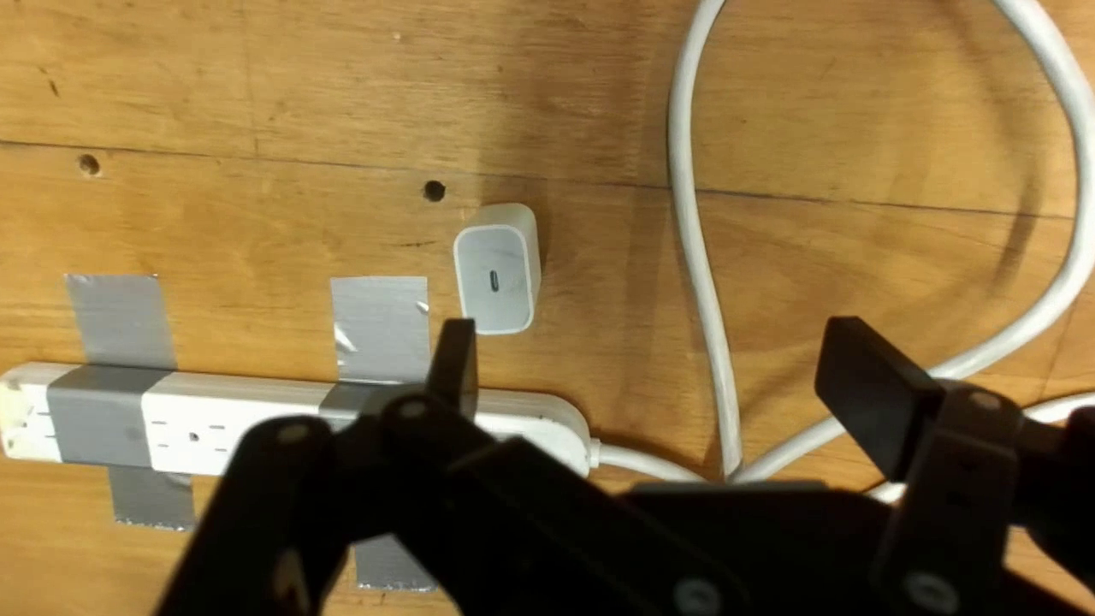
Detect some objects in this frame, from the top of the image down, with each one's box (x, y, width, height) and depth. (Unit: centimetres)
1. white power cable: [667, 0, 76, 477]; 25.3 cm
2. white usb-c charger: [453, 204, 88, 131]; 22.3 cm
3. gray duct tape strip: [47, 275, 148, 255]; 31.0 cm
4. gray duct tape strip: [320, 277, 117, 314]; 30.0 cm
5. white power strip: [0, 363, 591, 114]; 29.8 cm
6. white power cable: [589, 439, 116, 43]; 30.3 cm

